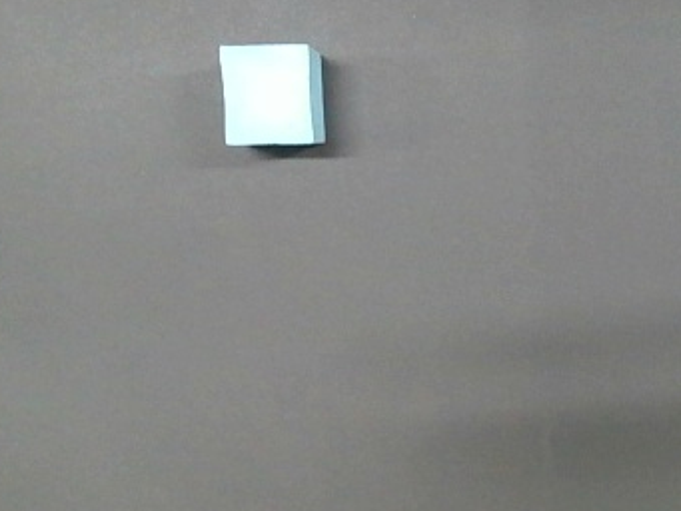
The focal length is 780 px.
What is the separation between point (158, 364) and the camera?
0.61m

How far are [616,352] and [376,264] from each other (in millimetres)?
193

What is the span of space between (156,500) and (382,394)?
20.2cm

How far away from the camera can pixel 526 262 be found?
564 mm

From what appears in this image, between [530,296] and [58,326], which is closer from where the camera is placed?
[530,296]

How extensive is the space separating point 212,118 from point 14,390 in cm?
26.3

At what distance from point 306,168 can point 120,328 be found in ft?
0.62

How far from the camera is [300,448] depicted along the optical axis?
60.3 cm

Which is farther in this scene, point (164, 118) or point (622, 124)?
point (164, 118)

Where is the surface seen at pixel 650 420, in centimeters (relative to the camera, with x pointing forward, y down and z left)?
(56.9, 12.7, -23.9)

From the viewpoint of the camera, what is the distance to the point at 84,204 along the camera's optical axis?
595 mm

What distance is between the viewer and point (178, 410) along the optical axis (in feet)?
2.00

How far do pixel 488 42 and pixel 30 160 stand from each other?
0.34m

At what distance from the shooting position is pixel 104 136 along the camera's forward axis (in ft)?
1.93

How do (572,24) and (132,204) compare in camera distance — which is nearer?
(572,24)

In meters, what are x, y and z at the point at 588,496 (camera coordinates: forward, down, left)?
(0.583, 0.190, -0.195)

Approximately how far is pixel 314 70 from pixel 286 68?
0.078 ft

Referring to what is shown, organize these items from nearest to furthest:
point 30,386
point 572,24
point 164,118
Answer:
point 572,24
point 164,118
point 30,386

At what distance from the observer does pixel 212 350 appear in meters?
0.60

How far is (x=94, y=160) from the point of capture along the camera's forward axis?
1.935 ft

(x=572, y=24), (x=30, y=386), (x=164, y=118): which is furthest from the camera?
(x=30, y=386)

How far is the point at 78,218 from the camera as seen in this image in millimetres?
597

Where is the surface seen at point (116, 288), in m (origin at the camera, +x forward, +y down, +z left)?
(0.601, 0.026, 0.166)
